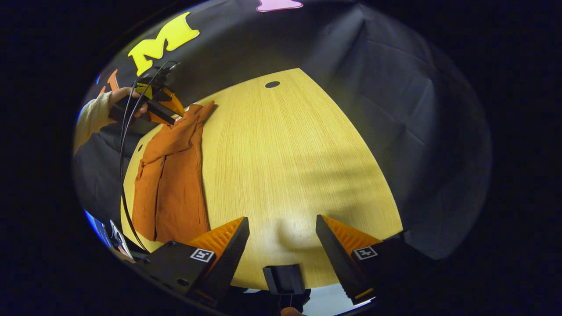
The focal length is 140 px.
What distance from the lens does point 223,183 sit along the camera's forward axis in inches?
10.44

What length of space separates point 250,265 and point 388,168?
2.361 feet

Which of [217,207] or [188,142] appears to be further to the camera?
[188,142]

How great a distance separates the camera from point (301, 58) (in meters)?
0.448

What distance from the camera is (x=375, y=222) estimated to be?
0.543 feet

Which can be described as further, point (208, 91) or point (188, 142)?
point (208, 91)

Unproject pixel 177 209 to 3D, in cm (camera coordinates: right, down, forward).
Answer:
(-23.6, 12.2, 23.8)

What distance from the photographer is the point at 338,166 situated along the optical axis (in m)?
0.232

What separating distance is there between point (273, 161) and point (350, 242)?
0.210 metres

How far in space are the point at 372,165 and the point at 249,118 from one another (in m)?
0.323

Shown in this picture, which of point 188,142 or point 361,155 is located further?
point 188,142

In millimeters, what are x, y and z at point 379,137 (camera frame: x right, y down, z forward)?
(477, -136, 564)

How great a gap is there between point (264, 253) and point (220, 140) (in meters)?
0.311

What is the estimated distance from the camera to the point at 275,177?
0.813 ft

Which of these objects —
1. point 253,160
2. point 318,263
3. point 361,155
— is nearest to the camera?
point 318,263

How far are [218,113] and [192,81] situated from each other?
0.875ft

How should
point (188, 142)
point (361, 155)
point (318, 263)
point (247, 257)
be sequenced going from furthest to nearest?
point (188, 142)
point (361, 155)
point (247, 257)
point (318, 263)

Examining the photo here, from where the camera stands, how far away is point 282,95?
0.394 m

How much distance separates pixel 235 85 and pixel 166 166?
1.607ft

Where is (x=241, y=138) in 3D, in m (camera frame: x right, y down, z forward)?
(-0.096, -0.063, 0.324)

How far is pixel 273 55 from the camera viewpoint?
0.417 metres

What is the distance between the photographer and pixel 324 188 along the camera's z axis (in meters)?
0.218

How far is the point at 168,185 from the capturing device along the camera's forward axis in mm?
281
